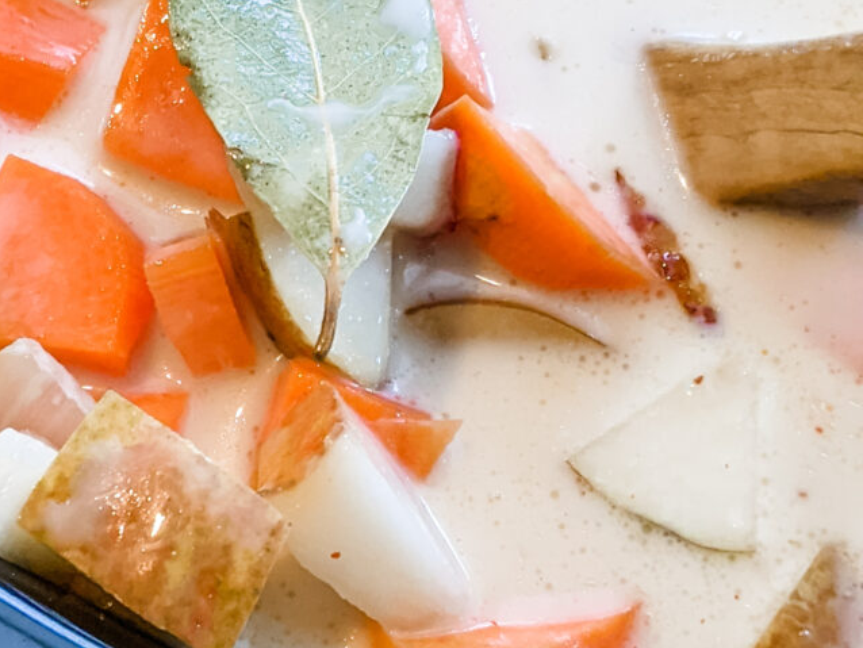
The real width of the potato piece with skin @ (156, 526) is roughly 17 mm.
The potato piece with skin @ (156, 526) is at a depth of 212 mm.
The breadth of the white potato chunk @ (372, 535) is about 14 mm.
